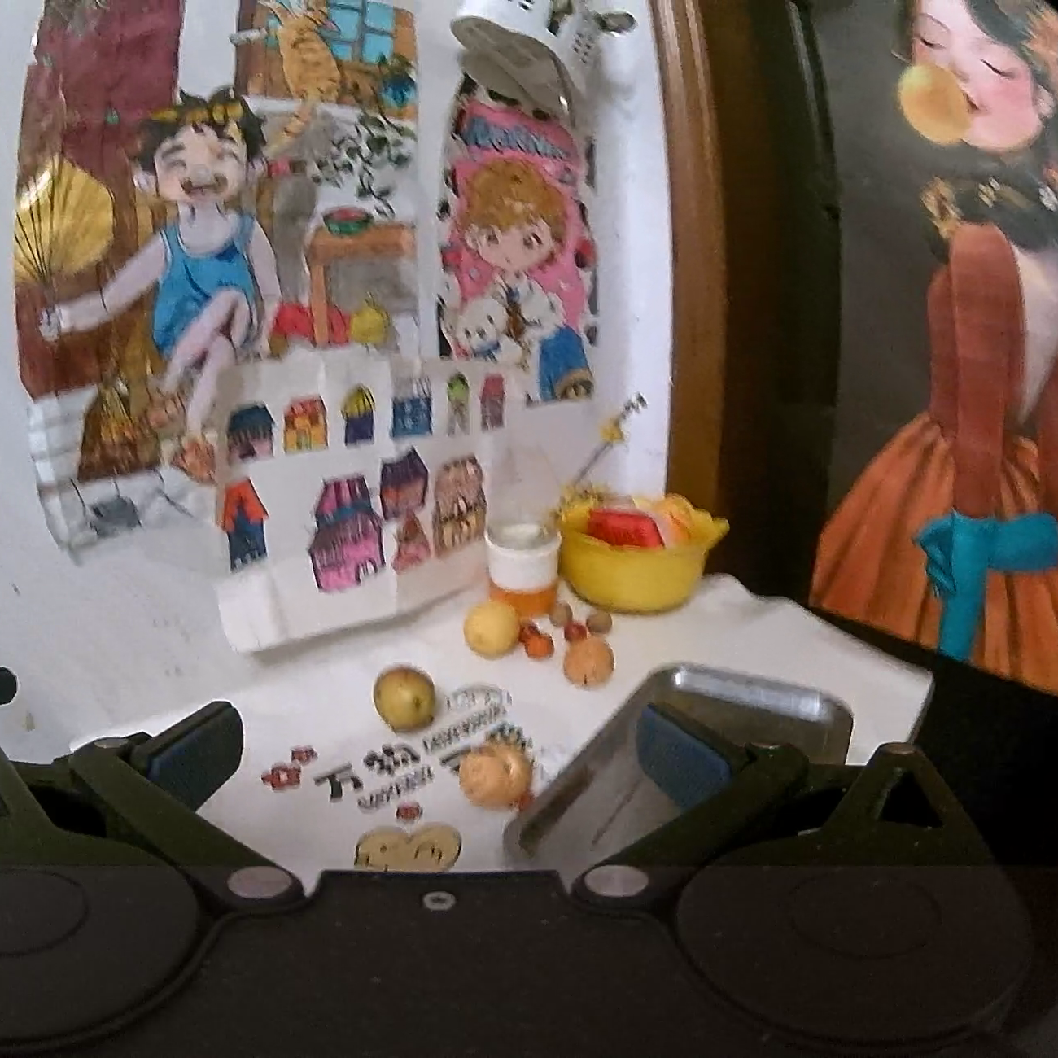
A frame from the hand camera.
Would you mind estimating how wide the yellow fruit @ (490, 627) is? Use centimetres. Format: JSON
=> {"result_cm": 5.6}
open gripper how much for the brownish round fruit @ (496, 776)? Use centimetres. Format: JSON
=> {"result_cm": 5.1}
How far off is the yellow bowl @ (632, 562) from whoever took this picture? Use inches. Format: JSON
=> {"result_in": 24.8}
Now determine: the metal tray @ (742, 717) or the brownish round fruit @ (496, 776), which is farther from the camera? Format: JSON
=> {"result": "metal tray"}
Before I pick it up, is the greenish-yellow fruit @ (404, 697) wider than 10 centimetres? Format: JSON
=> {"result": false}
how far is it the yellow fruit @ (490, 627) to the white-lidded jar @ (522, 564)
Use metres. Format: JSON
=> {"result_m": 0.089}
